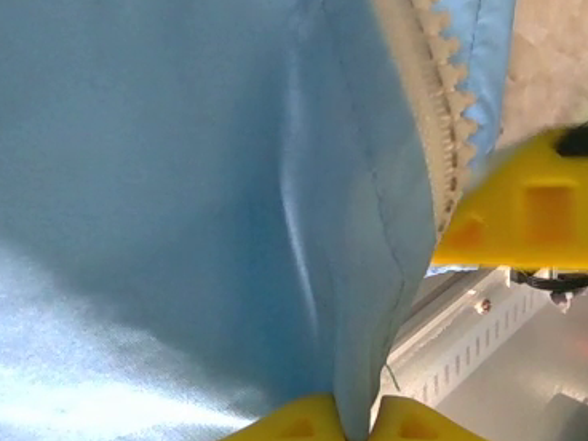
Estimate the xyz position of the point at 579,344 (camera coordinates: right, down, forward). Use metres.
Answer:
(0.254, 0.110, 0.541)

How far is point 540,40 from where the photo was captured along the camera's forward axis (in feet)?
1.158

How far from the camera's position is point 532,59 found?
0.352 metres

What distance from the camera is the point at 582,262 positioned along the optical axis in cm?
10.8

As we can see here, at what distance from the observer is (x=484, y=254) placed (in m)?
0.113

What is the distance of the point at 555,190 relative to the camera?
0.109 metres

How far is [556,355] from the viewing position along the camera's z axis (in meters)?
0.514

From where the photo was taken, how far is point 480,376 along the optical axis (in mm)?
431

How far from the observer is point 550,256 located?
11.0cm

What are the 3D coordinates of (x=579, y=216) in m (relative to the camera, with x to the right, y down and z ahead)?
(0.051, -0.001, 0.108)

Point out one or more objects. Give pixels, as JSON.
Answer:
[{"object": "pale zipper strip", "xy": [409, 24]}]
